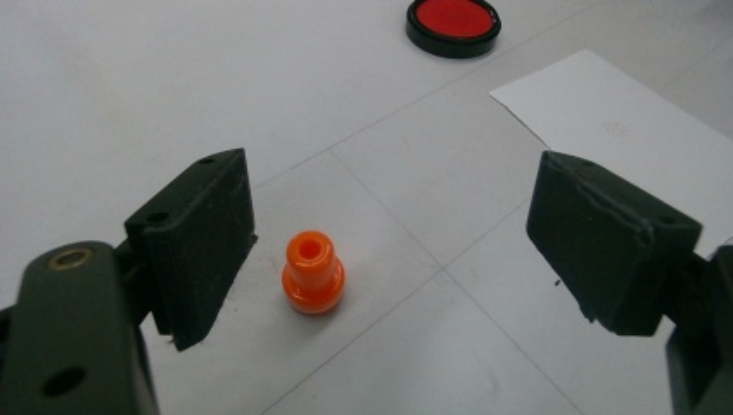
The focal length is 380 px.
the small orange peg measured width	2.5 centimeters
